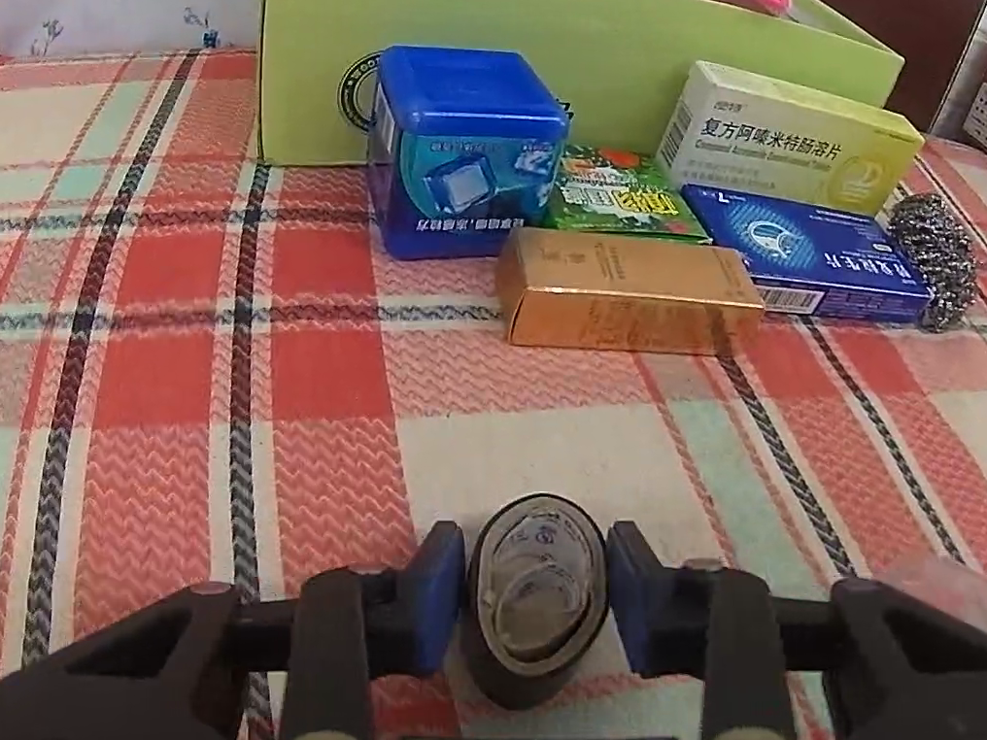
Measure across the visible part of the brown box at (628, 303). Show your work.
True size: about 3.8 cm
Edge pixels: (626, 350), (632, 238)
Apparent size = sqrt((632 - 626)^2 + (350 - 238)^2) = 112 px
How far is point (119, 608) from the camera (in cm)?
13.5
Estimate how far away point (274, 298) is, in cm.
21.3
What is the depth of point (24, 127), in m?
0.248
